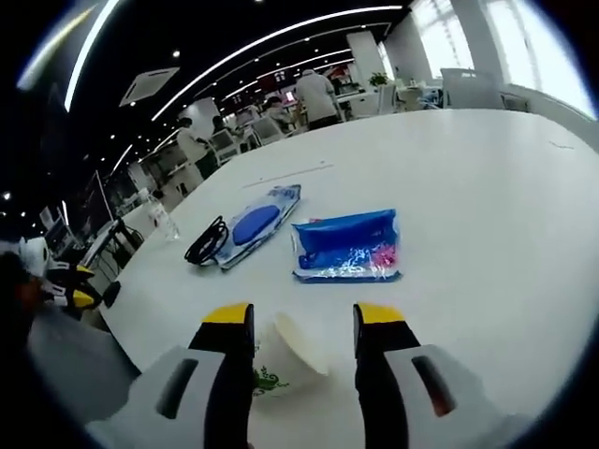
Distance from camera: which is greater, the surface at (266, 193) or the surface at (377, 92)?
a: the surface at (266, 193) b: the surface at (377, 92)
b: the surface at (377, 92)
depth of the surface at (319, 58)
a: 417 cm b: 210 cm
a: 417 cm
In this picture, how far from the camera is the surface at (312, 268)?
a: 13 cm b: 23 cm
b: 23 cm
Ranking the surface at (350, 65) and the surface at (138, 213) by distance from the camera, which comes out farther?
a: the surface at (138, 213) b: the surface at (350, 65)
b: the surface at (350, 65)
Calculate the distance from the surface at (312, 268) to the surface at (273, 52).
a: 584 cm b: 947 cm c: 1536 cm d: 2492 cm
a: 584 cm
